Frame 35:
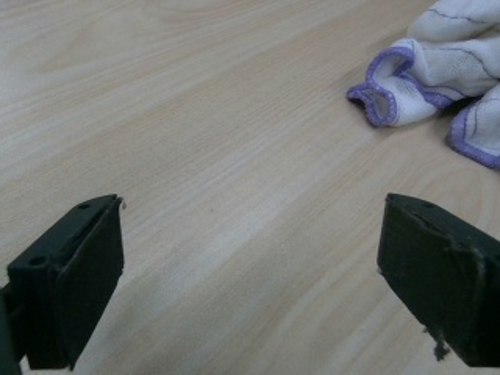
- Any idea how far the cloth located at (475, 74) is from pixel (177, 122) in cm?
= 15.2
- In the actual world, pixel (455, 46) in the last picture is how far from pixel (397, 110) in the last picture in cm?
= 4.4
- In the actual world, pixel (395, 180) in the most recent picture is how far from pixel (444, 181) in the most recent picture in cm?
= 2.6
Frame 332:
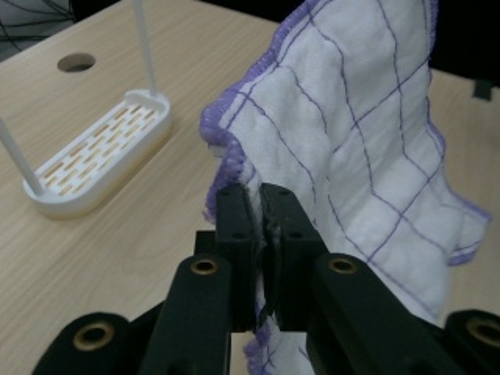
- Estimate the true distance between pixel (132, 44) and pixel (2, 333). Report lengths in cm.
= 39.4
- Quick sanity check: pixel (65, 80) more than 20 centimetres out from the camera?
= Yes.
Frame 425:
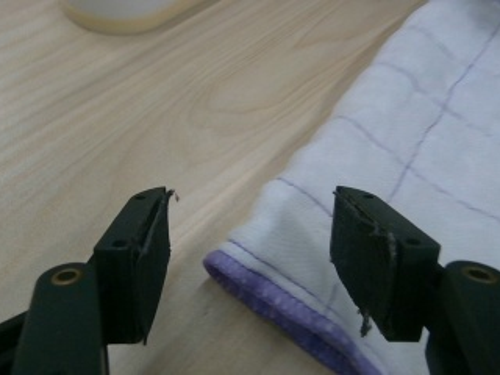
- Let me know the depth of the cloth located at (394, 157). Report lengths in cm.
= 16.0
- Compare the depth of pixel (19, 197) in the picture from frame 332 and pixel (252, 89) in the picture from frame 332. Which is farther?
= pixel (19, 197) in the picture from frame 332
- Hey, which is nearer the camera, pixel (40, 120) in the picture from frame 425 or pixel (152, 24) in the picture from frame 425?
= pixel (40, 120) in the picture from frame 425
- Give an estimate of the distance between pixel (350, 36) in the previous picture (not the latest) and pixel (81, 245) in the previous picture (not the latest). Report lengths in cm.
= 24.7
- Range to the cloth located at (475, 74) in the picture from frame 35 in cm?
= 18.0
